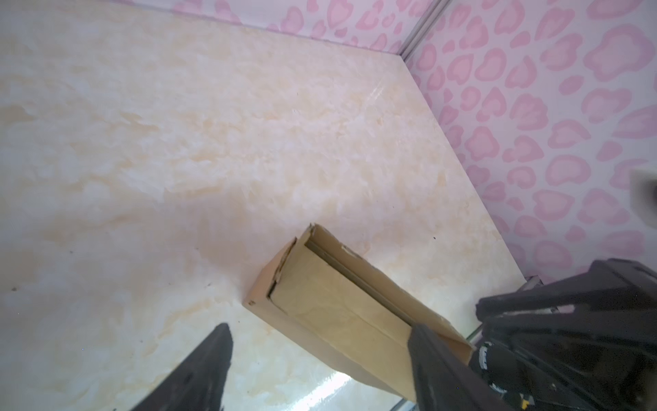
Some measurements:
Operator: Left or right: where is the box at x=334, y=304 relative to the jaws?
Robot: Right, that's it.
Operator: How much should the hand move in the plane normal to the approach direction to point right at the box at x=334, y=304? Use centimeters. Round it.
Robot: Shift 1 cm to the right and 6 cm down.
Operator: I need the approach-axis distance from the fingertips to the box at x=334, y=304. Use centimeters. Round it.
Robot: Roughly 7 cm ahead of the tips.
